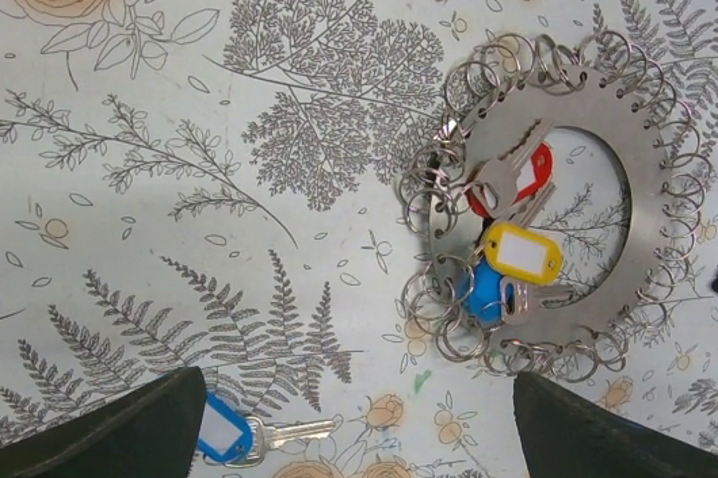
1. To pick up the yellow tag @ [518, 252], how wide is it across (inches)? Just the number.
0.9
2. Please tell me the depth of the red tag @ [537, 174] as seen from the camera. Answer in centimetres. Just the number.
24.9
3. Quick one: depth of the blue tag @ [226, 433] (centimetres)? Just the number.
22.7
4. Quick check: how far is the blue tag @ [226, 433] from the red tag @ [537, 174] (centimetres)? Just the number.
18.4
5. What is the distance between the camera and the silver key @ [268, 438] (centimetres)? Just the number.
24.4
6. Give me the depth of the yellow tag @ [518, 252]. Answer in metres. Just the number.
0.246
